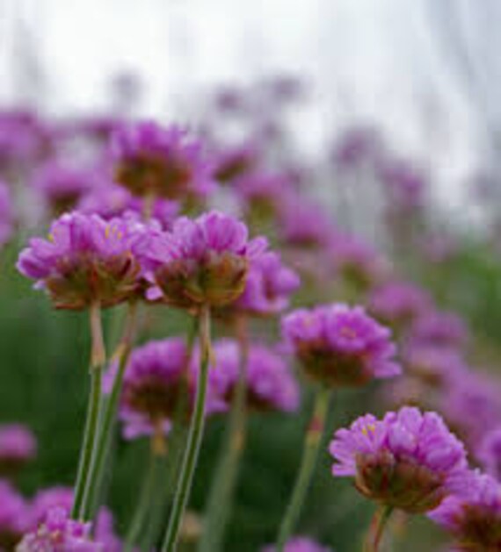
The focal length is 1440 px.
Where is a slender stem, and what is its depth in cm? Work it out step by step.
Location: (108, 416)
Edges: (85, 518), (134, 302)
Span in the image = sqrt((134 - 85)**2 + (518 - 302)**2) = 221 px
Actual span ~ 4.2 cm
Depth = focal length * actual span / span in the image = 1440 * 4.2 / 221 = 27.4 cm
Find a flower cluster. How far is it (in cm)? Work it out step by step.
Location: (340, 345)
Edges: (282, 324), (400, 369)
Span in the image = sqrt((400 - 282)**2 + (369 - 324)**2) = 126 px
Actual span ~ 2.6 cm
Depth = focal length * actual span / span in the image = 1440 * 2.6 / 126 = 29.7 cm
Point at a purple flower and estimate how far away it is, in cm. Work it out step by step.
Location: (399, 458)
Edges: (329, 448), (466, 467)
Span in the image = sqrt((466 - 329)**2 + (467 - 448)**2) = 138 px
Actual span ~ 2.3 cm
Depth = focal length * actual span / span in the image = 1440 * 2.3 / 138 = 24.0 cm
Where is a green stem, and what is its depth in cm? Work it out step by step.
Location: (192, 439)
Edges: (172, 551), (207, 305)
Span in the image = sqrt((207 - 172)**2 + (551 - 305)**2) = 248 px
Actual span ~ 4.2 cm
Depth = focal length * actual span / span in the image = 1440 * 4.2 / 248 = 24.4 cm
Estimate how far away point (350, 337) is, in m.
0.299
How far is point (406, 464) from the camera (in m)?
0.242
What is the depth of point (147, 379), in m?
0.321
